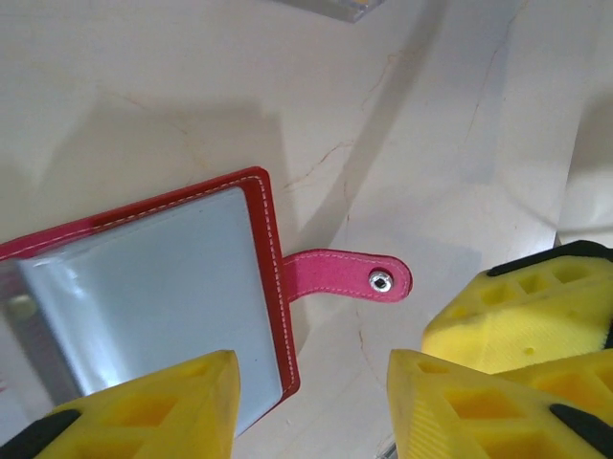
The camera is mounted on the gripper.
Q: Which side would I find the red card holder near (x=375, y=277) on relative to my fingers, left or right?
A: right
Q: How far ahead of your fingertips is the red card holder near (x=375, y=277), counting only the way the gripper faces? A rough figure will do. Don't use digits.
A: six centimetres
